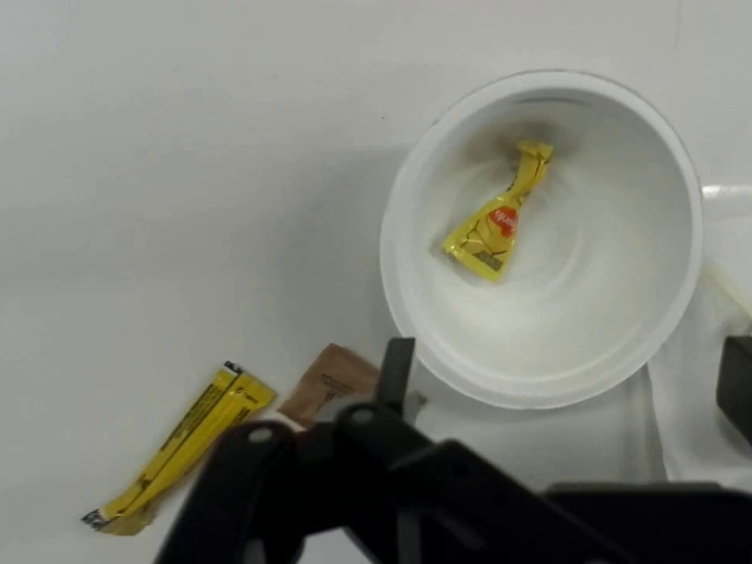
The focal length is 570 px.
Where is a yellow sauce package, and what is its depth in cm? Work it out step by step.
Pixel: (498, 224)
Opposite edges: (466, 267), (548, 145)
Size in the image = √((548 − 466)² + (267 − 145)²) = 147 px
Physical size ≈ 7.5 cm
Distance from the camera = focal length × physical size ÷ size in the image = 570 × 7.5 ÷ 147 = 29.1 cm
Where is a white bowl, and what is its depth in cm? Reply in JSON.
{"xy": [609, 243], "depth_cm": 31.3}
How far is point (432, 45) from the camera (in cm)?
27.9
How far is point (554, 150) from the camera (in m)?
0.294
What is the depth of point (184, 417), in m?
0.295
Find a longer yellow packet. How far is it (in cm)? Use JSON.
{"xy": [181, 450], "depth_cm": 29.2}
